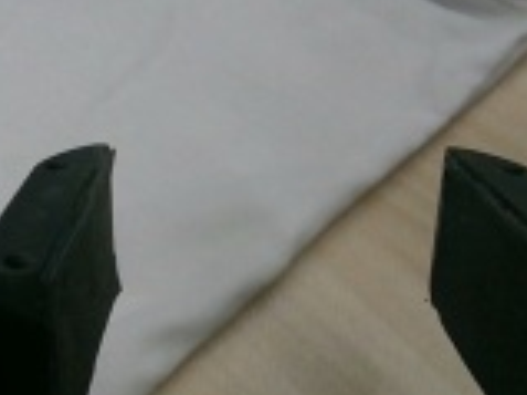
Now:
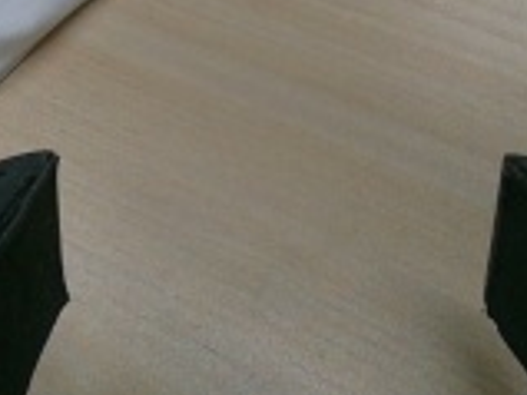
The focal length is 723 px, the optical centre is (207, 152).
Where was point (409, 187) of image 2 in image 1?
out of view
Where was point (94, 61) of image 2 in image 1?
out of view
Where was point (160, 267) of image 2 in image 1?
out of view
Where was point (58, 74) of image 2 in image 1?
out of view
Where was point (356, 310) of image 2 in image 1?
out of view
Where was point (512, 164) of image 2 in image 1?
on the gripper
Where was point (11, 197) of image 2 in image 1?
on the gripper
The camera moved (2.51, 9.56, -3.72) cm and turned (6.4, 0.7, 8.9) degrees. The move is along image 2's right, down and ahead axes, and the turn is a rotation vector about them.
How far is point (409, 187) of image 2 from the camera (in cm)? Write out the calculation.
Same point in image 1: out of view, so can't triangulate
Estimated depth ≈ 13.2 cm
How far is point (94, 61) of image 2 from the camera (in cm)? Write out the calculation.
Same point in image 1: out of view, so can't triangulate
Estimated depth ≈ 15.9 cm
